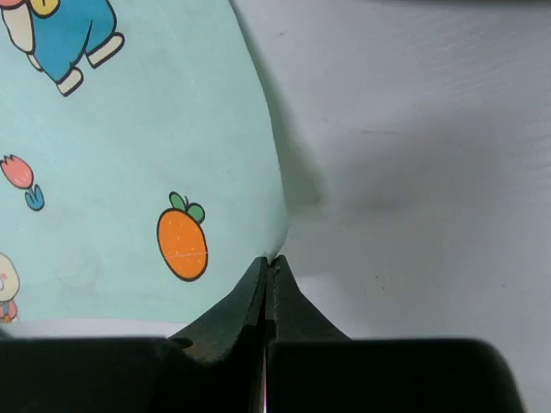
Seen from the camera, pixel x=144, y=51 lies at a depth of 0.157 metres.
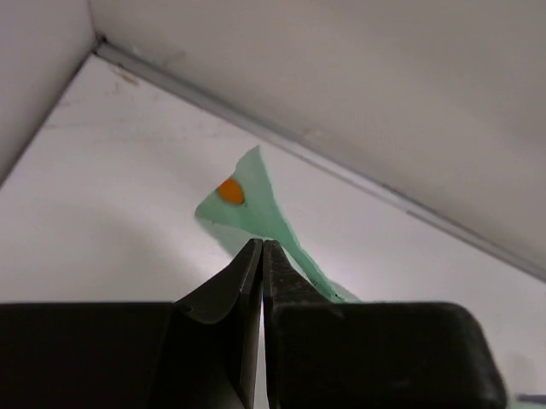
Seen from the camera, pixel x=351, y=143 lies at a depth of 0.547 metres.
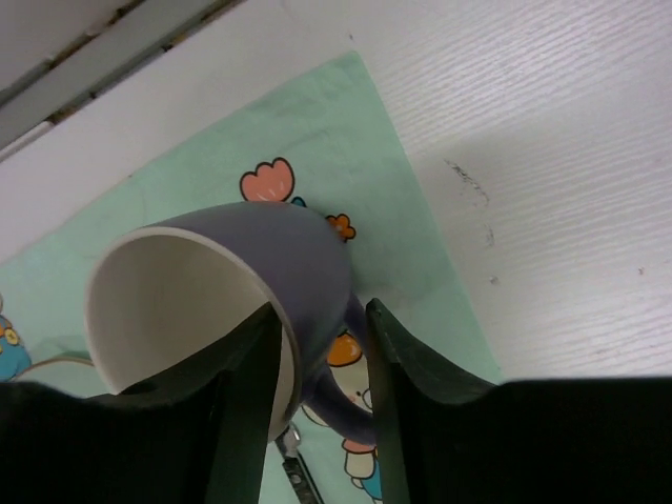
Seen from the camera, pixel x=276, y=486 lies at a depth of 0.275 metres.
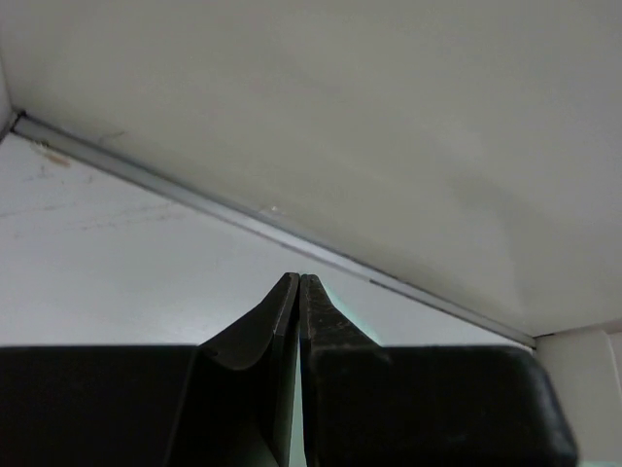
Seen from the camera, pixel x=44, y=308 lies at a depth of 0.423 metres.
